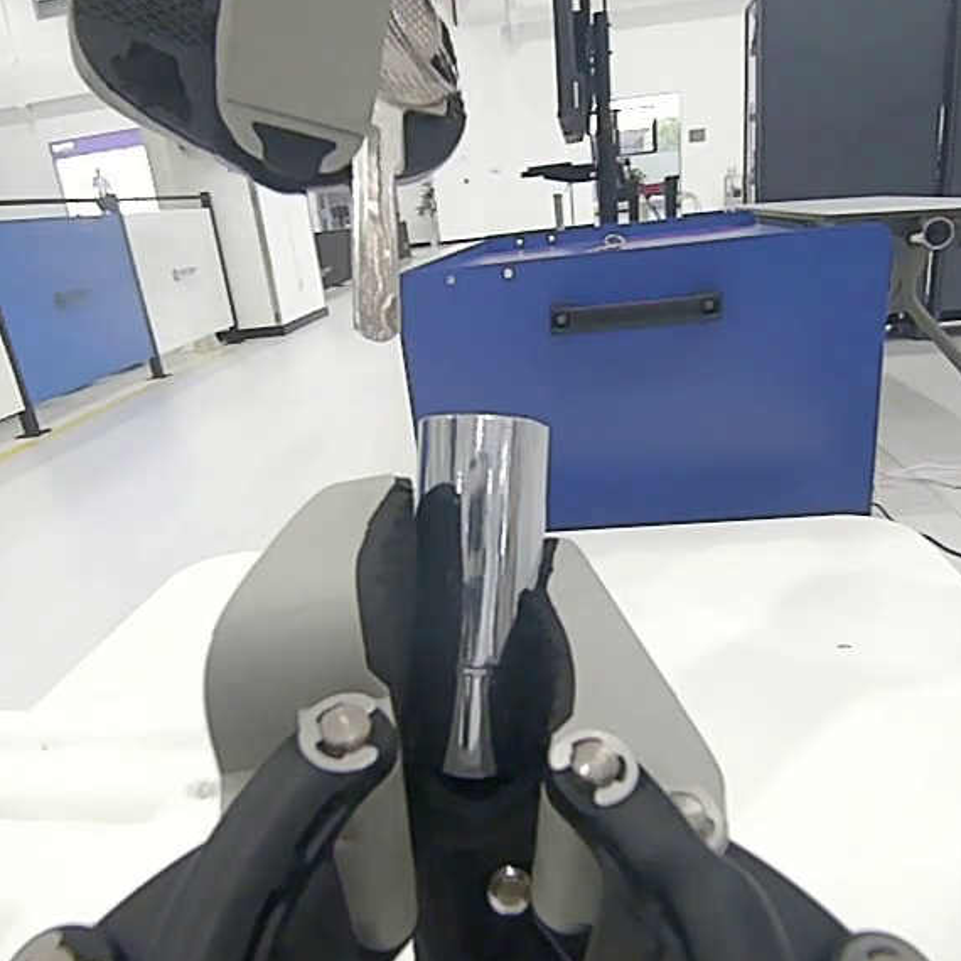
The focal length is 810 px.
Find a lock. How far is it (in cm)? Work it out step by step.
Location: (483, 503)
Edges: (483, 413), (483, 774)
Apparent size = 774 − 413 = 361 px
Physical size ≈ 4.9 cm
Depth = focal length × physical size ÷ apparent size = 810 × 4.9 ÷ 361 = 11.0 cm
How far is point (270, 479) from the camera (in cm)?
300.7
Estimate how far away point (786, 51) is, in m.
3.617
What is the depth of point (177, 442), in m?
3.719
